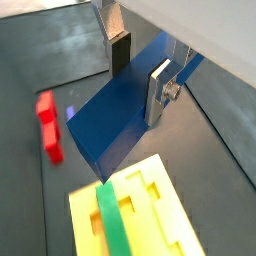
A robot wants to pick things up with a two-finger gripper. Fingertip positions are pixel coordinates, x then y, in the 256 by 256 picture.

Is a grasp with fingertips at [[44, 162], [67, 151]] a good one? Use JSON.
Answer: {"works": false, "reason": "off_balance"}

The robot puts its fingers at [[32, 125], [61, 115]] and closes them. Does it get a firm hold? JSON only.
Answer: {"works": true}

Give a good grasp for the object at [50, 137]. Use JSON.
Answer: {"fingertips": [[33, 128], [61, 117]]}

